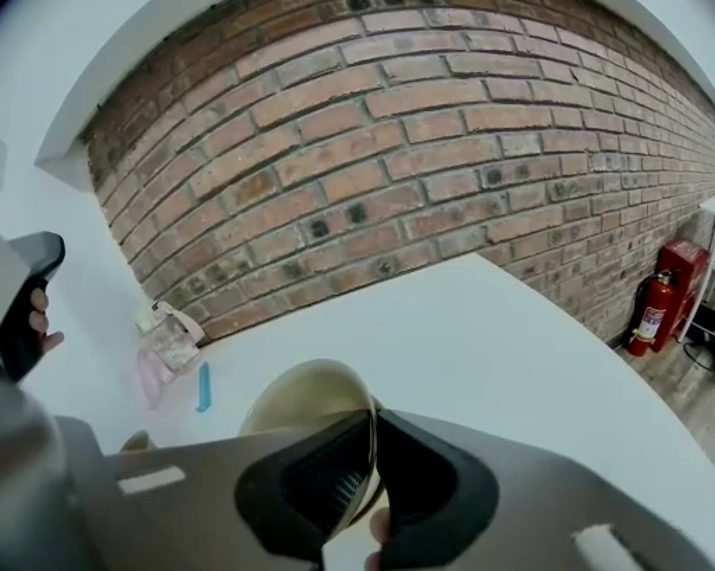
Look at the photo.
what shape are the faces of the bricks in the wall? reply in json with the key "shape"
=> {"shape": "rectangular"}
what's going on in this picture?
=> a black gripper is holding a pale cup over a white table beside a brick wall, with a few small items on the table and a red fire extinguisher off to the right.
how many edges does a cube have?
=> a cube has 12 edges.
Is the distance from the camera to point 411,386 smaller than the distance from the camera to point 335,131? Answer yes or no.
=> yes
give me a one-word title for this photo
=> gripping
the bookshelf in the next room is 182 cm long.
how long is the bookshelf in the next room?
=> 182 cm
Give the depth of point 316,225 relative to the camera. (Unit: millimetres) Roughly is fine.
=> 397 mm
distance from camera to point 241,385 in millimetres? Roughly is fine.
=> 299 mm
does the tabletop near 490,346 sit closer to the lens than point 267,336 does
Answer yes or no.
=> yes
